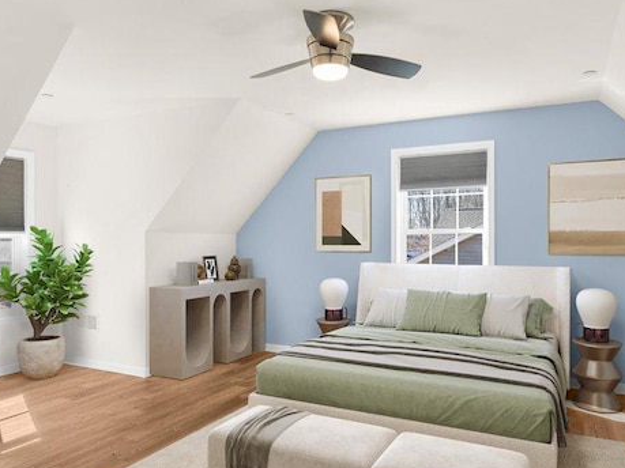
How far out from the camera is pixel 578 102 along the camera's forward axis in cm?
429

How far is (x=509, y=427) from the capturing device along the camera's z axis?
2538 millimetres

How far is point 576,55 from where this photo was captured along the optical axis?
321cm

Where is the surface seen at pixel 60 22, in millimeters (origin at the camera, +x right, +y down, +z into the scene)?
(-1429, -1201, 2841)

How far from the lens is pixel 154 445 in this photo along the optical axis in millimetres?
3209

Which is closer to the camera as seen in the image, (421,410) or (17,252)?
(421,410)

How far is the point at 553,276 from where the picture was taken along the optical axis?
422 cm

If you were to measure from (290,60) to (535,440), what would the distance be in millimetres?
2811

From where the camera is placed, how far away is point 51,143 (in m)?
5.41

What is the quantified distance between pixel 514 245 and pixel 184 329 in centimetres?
324

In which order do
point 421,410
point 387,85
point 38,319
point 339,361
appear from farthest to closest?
point 38,319 > point 387,85 > point 339,361 > point 421,410

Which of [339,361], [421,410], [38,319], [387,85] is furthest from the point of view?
[38,319]

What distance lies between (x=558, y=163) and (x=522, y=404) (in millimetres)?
2628

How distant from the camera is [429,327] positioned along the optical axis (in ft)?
13.2

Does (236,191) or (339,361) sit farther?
(236,191)

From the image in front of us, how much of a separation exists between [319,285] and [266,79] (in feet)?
8.12

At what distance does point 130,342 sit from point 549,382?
3927mm

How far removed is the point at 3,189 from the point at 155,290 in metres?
1.86

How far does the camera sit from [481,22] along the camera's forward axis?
2.77m

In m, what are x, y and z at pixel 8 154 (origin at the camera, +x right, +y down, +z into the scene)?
(-3.05, -0.80, 5.01)

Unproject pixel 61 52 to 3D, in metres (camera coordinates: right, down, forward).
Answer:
(-1.64, -1.19, 3.28)

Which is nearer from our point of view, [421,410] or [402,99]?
[421,410]

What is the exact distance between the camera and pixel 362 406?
2.95 meters
